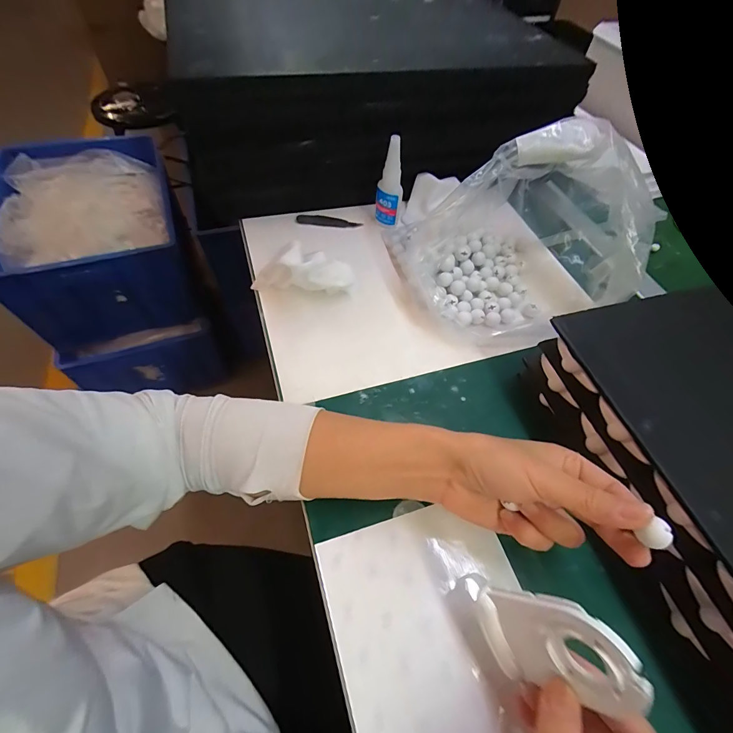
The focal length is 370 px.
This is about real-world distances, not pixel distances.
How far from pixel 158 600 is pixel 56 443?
0.230 metres

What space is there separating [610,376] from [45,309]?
3.638 ft

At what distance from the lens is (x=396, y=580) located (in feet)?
0.874

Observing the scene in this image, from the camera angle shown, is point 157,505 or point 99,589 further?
point 99,589

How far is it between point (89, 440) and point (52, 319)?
89.0 centimetres

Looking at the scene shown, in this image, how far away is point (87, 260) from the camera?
2.651ft

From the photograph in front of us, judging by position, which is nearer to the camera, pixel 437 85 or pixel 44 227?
pixel 437 85

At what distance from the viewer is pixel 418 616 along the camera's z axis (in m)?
0.255

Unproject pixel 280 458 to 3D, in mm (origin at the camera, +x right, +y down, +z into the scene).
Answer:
(-61, 65, 259)

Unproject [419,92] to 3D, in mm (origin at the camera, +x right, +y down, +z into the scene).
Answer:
(60, -310, 414)

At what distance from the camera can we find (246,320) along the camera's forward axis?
109.1 cm

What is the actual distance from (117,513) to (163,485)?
0.103ft

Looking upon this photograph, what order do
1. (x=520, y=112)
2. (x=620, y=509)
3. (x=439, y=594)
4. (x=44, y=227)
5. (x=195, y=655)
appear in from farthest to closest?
(x=44, y=227) > (x=520, y=112) > (x=195, y=655) > (x=439, y=594) > (x=620, y=509)

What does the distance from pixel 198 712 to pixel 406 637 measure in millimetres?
191

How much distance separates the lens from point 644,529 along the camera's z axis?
0.648 ft

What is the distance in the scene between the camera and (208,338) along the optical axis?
109.5 centimetres

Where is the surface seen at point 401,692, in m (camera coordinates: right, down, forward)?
(0.022, 0.206, 0.232)

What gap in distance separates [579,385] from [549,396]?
4.0 centimetres

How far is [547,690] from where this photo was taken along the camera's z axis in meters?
0.199

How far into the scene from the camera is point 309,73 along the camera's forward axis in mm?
373

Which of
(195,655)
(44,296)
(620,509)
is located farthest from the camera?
(44,296)

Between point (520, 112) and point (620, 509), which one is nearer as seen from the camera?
point (620, 509)

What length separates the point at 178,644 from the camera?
0.327 meters
